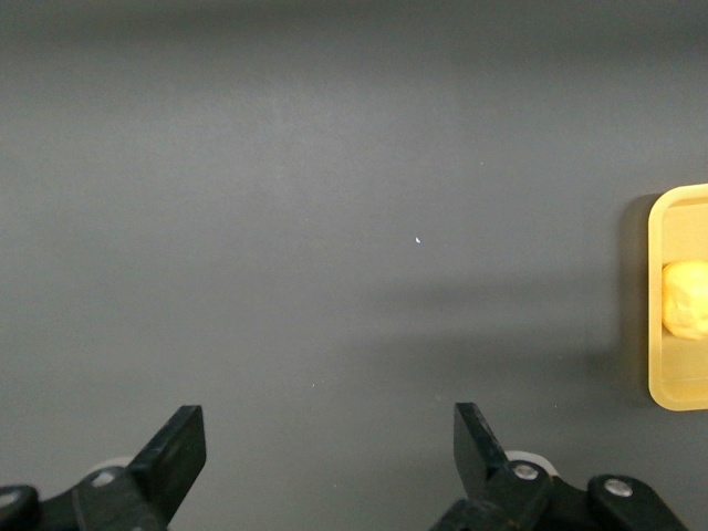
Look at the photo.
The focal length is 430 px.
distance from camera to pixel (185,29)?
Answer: 48.3 cm
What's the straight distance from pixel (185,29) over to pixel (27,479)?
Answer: 62.6 cm
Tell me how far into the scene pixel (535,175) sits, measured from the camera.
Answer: 49.3 cm
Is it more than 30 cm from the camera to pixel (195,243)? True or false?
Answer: True
